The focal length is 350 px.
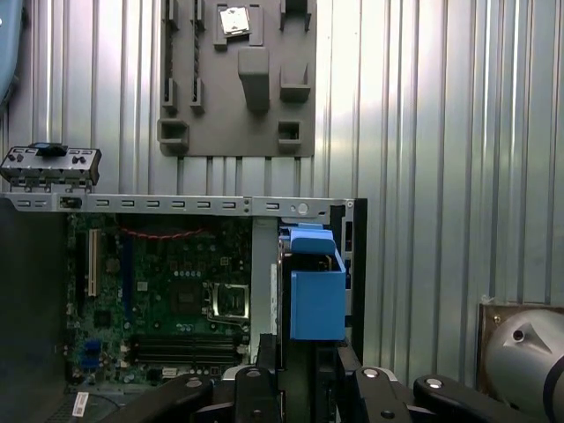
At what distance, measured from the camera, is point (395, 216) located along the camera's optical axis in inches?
18.97

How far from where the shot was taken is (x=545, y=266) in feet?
1.599

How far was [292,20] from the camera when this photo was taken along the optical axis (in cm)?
46.7

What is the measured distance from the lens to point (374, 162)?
1.572 ft

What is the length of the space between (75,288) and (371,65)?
19.48 inches

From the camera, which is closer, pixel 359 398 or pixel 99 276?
pixel 359 398

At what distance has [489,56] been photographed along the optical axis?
482 mm

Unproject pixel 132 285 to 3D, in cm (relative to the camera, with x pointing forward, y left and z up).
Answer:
(45.3, 19.5, -9.1)

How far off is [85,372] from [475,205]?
573 mm

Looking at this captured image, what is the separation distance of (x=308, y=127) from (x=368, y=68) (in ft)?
0.388

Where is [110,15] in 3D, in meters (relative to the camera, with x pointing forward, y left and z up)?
(0.468, 0.233, 0.273)

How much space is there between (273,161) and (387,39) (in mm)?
232

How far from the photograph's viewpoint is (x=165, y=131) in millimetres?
438

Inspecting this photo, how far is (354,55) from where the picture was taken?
478mm

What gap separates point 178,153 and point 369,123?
0.263 m

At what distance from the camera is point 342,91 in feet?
1.567

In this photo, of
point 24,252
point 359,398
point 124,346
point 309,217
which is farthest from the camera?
point 124,346

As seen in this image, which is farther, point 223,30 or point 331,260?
point 223,30

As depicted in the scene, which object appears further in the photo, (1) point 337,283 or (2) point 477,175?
(2) point 477,175

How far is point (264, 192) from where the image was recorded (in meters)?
0.477

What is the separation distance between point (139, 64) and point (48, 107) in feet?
0.448

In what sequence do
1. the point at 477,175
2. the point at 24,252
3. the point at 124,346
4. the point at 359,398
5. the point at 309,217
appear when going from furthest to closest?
the point at 477,175, the point at 124,346, the point at 24,252, the point at 309,217, the point at 359,398

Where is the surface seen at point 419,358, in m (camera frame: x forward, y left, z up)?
(0.484, -0.192, -0.199)
